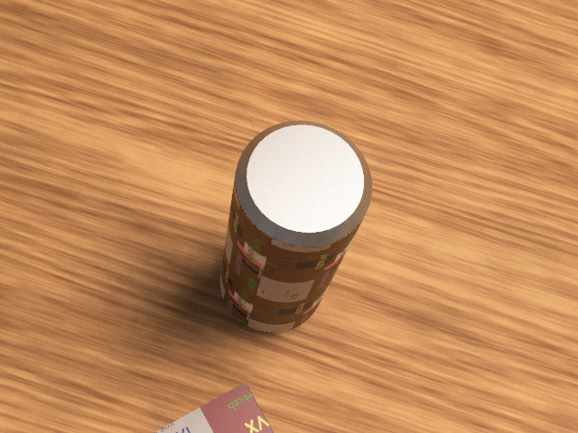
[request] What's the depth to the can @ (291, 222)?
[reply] 0.333 m
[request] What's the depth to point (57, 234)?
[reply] 0.461 m
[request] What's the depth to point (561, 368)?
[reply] 0.465 m
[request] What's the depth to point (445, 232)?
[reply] 0.487 m
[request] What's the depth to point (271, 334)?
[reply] 0.454 m
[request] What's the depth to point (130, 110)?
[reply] 0.492 m
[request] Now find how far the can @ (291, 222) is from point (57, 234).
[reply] 0.175 m
